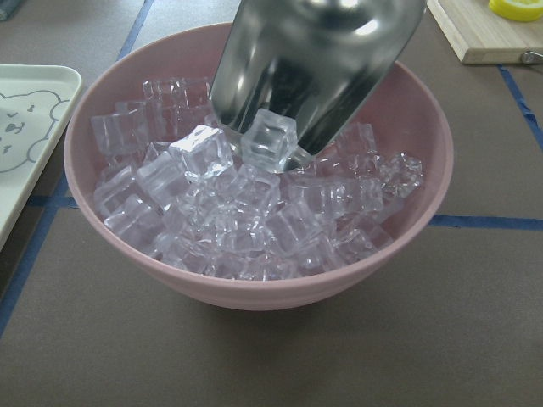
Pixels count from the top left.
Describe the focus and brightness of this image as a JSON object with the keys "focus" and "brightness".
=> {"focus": "slightly soft", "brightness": "moderate"}
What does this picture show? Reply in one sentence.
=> A metal scoop is held over a pink bowl full of clear ice-like cubes on a grey surface marked with blue lines, with a white tray and a wooden board nearby.
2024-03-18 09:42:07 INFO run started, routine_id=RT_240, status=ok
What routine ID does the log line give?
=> RT_240
is the wooden board seen at 479,33 more distant from the lens than point 480,320
(Y/N)
=> Y
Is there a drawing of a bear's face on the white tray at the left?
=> Yes, there is.
